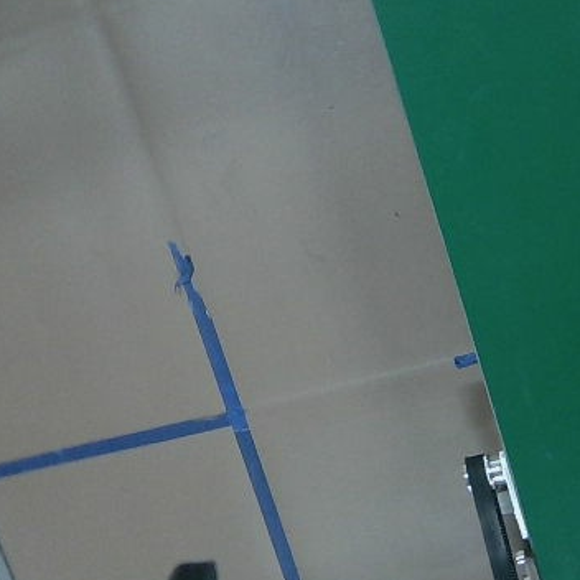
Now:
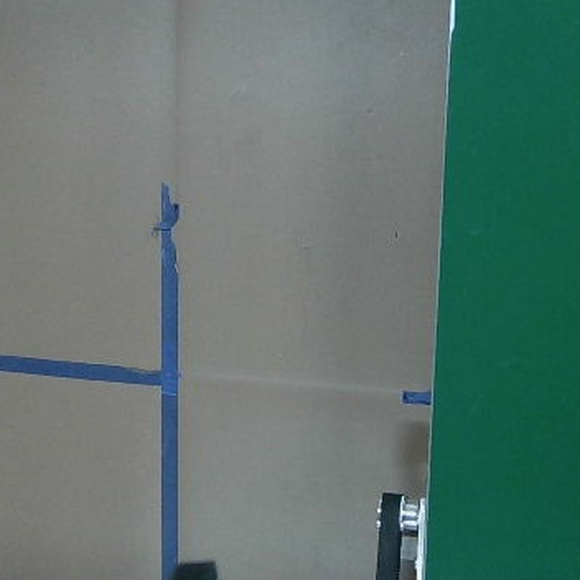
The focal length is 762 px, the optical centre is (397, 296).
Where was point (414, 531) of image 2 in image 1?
[504, 485]
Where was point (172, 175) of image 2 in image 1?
[174, 231]
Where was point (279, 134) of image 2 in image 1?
[256, 159]
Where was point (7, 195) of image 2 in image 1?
[36, 300]
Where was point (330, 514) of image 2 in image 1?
[425, 494]
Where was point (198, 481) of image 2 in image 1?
[295, 502]
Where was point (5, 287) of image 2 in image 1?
[64, 383]
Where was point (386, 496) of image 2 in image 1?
[468, 460]
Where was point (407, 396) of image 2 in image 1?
[459, 360]
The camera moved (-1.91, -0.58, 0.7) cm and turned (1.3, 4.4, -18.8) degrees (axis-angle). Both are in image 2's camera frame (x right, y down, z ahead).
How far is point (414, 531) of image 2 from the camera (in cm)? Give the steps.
Match in image 1: (504, 485)
Lens distortion: small
With the camera's turn undone = (504, 485) rotated by (-1.3, -4.4, 18.8) degrees = (377, 517)
Parallax in x = 377 − 414 = -37 px
Pixels from centre = 377 − 397 = -20 px
Depth = (focal length × move right − pixels from centre × move ahead) ÷ parallax = (762 × (-1.91) − (-20) × 0.7) ÷ (-37) = (-1455.42 − (-14)) ÷ (-37) = -1441.42 ÷ (-37) = 39.0 cm
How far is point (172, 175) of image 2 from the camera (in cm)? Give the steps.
Match in image 1: (174, 231)
Lens distortion: small
With the camera's turn undone = (174, 231) rotated by (-1.3, -4.4, 18.8) degrees = (142, 167)
Parallax in x = 142 − 172 = -30 px
Pixels from centre = 142 − 397 = -255 px
Depth = (focal length × move right − pixels from centre × move ahead) ÷ parallax = (762 × (-1.91) − (-255) × 0.7) ÷ (-30) = (-1455.42 − (-178.5)) ÷ (-30) = -1276.92 ÷ (-30) = 42.6 cm
